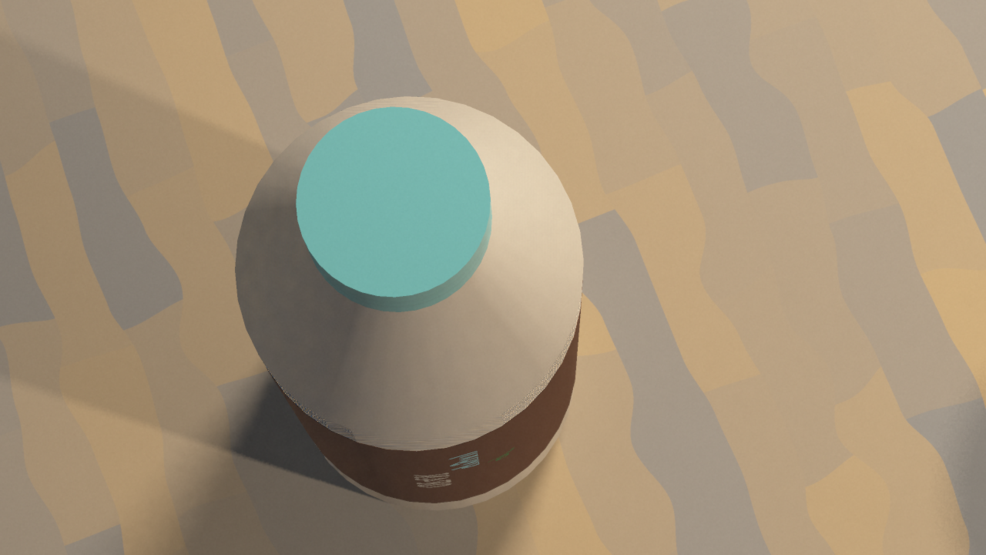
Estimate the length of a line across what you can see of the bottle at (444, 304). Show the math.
Actual size ≈ 5.9 cm
Edges: (237, 291), (580, 313)
Apparent size = √((580 − 237)² + (313 − 291)²) = 344 px
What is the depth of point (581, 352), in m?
0.577
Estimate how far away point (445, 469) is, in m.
0.502
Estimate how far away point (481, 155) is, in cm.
44.5
